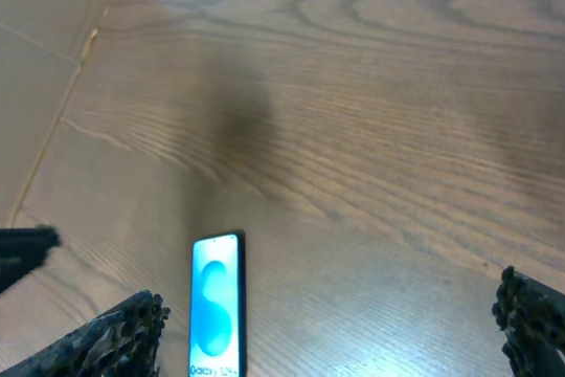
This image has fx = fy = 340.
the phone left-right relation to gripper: left
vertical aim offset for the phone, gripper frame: 21.7 centimetres down
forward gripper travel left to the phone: 20.0 centimetres
